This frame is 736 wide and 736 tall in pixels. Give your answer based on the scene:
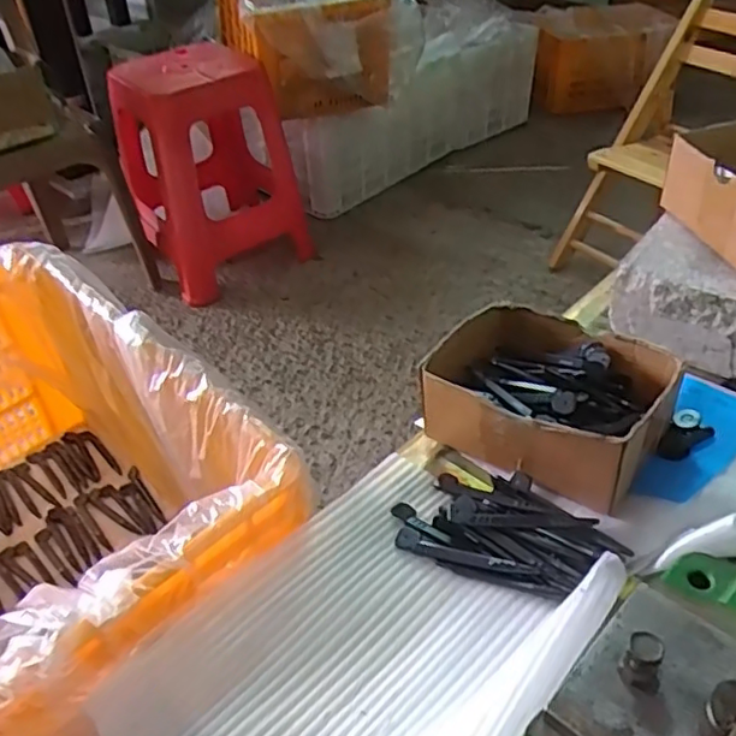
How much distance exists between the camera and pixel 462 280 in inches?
66.99

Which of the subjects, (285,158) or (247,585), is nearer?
(247,585)

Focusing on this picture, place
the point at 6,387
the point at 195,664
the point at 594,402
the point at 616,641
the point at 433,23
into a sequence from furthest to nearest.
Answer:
the point at 433,23
the point at 6,387
the point at 594,402
the point at 195,664
the point at 616,641

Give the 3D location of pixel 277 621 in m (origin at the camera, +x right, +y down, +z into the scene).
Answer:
(-0.057, 0.158, 0.445)

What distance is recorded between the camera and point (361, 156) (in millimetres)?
1892

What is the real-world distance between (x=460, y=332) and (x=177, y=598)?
285mm

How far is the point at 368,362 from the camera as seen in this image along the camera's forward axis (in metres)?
1.485

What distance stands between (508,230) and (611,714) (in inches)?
64.27

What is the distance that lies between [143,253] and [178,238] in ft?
0.526

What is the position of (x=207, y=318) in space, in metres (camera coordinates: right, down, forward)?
(-0.365, -0.113, 1.621)

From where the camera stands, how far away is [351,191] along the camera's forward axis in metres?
1.930

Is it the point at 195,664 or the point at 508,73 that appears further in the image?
the point at 508,73

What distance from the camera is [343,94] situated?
171.8cm

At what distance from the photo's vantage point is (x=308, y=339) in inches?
60.68

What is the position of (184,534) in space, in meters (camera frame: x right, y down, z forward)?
(-0.121, 0.110, 0.469)

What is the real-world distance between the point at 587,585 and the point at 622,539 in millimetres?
67

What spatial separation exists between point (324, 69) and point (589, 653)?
149.0 cm

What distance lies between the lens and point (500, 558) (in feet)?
1.537

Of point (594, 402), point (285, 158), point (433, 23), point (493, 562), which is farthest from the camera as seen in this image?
point (433, 23)

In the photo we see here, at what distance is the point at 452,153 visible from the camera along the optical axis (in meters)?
2.276

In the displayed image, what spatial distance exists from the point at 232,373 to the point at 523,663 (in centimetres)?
115.4

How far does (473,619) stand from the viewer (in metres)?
0.447

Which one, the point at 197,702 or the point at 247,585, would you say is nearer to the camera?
the point at 197,702
